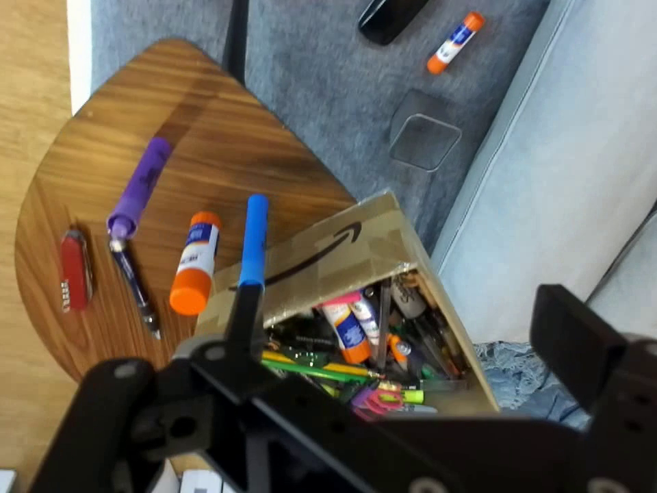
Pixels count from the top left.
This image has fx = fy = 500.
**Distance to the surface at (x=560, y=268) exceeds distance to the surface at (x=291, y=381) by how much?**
~30.5 in.

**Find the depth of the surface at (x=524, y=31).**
~31.0 in.

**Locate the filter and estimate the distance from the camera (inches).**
Filter not visible.

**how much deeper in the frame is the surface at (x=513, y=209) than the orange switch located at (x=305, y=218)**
Not visible.

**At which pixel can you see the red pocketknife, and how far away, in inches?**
(x=76, y=270), 17.2 in

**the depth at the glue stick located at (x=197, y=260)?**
~14.4 in.

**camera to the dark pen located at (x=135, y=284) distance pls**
~18.2 in.

